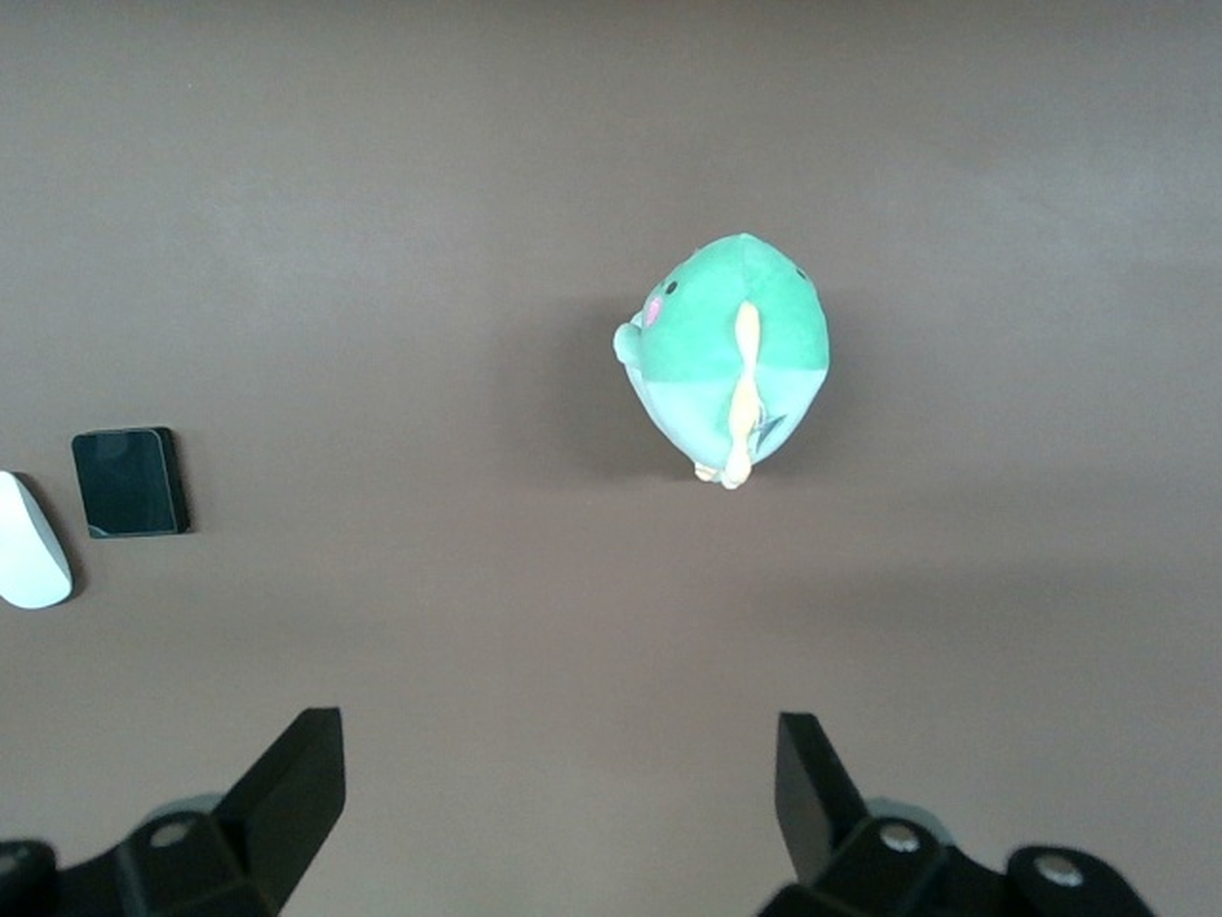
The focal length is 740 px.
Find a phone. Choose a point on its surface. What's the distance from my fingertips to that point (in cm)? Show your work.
Where the fingertips would meet: pixel (567, 730), depth: about 16.4 cm
Phone: pixel (132, 480), depth: about 57.1 cm
Forward = object depth - fingertip depth = 57.1 - 16.4 = 40.7 cm
Right of the fingertips: about -36.6 cm
Down from the fingertips: about -4.5 cm
Straight-line distance = sqrt(forward^2 + right^2 + down^2) = sqrt(40.7^2 + (-36.6)^2 + (-4.5)^2) = 54.9 cm
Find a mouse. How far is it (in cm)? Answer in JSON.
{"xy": [29, 545], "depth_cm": 58.5}
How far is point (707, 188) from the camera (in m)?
0.53
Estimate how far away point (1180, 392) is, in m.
0.54
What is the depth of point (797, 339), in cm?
37.7
